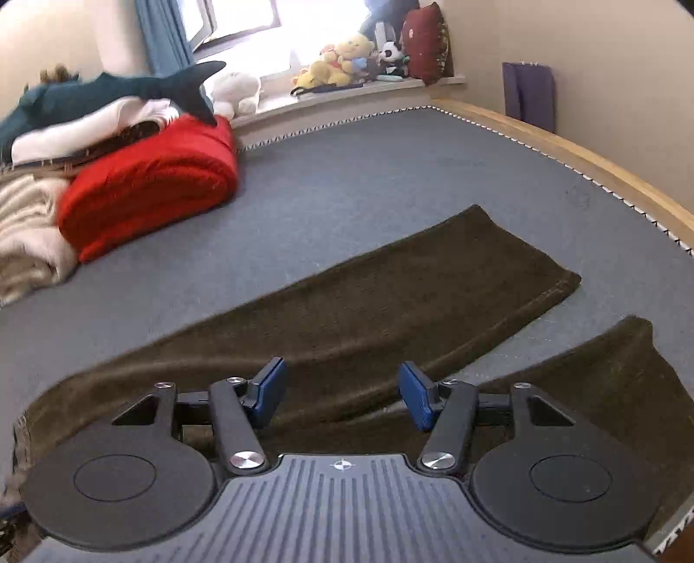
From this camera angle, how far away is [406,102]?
4.204 feet

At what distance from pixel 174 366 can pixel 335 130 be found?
1.132 meters

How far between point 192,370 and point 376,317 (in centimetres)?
26.2

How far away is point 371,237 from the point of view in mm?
594

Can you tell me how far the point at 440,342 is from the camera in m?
0.382

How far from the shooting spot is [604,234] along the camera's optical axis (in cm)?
45.9

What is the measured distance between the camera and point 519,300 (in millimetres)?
400

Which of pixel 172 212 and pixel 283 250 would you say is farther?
pixel 172 212

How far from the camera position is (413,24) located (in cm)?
106.5

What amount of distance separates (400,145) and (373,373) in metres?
0.822

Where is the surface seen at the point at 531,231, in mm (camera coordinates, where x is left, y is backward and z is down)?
(-333, -512, -121)

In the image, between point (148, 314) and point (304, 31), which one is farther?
point (304, 31)

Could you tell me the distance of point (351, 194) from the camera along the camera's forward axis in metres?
0.742

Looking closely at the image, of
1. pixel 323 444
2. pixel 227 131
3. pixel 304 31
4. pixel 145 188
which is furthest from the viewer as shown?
pixel 304 31

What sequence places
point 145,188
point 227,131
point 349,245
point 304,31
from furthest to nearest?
point 304,31
point 227,131
point 145,188
point 349,245

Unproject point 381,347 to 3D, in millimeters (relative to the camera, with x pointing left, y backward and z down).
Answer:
(-40, -391, 60)

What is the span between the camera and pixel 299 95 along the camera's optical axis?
1309 millimetres

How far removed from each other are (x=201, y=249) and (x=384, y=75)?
124.6 centimetres

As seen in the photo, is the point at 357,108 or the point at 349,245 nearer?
the point at 349,245

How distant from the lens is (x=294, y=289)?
1.661ft

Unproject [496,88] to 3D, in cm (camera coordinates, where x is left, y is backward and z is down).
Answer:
(-66.7, -112.3, -93.9)

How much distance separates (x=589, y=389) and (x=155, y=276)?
826 millimetres

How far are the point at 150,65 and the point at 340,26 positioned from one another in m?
1.092
